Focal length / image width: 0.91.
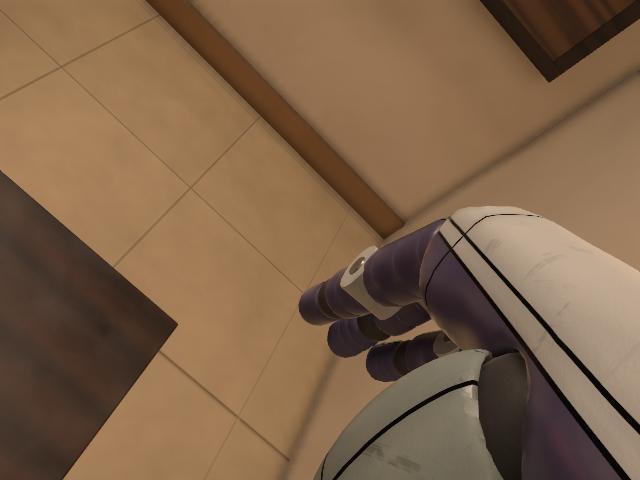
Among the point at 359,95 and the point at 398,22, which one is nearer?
the point at 398,22

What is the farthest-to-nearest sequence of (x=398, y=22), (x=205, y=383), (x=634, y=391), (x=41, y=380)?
(x=398, y=22) → (x=205, y=383) → (x=41, y=380) → (x=634, y=391)

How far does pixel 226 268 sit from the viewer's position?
54.82 inches

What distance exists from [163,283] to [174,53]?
0.729 metres

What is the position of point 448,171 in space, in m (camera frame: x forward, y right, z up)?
(1.683, 0.371, 0.198)

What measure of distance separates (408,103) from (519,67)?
30.0 centimetres

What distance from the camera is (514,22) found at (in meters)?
1.303

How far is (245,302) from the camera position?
1381 mm

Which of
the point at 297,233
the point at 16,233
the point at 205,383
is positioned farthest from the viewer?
the point at 297,233

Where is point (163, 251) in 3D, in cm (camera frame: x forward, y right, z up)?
(129.7, -34.8, -2.6)

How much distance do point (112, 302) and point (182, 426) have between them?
28.26 inches

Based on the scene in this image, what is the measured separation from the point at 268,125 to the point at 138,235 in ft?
2.107

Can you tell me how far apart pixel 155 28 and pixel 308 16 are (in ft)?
1.438

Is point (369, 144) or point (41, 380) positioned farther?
point (369, 144)

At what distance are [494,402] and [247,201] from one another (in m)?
1.491

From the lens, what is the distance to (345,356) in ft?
0.688

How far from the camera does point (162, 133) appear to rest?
146.3 centimetres

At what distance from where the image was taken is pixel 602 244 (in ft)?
3.199

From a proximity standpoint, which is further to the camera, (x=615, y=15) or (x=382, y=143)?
(x=382, y=143)

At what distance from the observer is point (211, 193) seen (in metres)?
1.476

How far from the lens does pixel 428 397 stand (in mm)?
82

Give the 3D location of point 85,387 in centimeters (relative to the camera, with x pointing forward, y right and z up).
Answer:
(44.4, -17.9, -11.2)

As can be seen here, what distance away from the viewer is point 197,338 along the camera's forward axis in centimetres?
124.8
